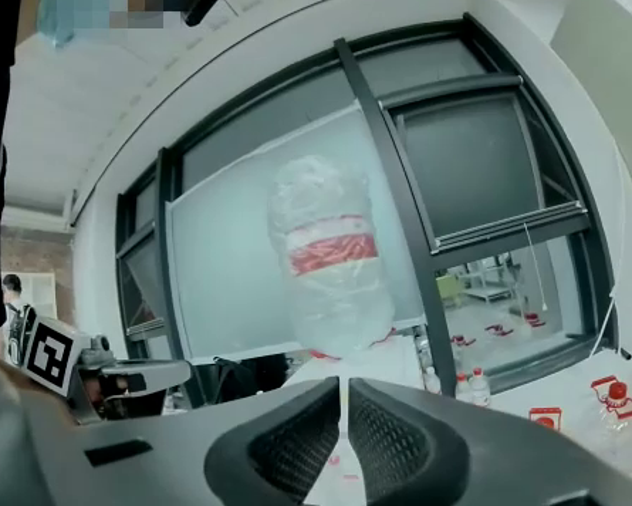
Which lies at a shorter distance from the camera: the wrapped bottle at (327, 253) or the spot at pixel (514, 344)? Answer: The wrapped bottle at (327, 253).
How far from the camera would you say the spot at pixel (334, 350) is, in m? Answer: About 0.446m.
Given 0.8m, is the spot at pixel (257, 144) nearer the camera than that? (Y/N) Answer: N.
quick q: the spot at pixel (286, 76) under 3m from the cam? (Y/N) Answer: Y.
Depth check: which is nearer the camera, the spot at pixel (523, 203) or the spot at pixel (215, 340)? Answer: The spot at pixel (523, 203).
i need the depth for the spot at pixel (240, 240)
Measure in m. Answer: About 1.300m.
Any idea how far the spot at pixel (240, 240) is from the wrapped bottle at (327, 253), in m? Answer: About 0.990m.
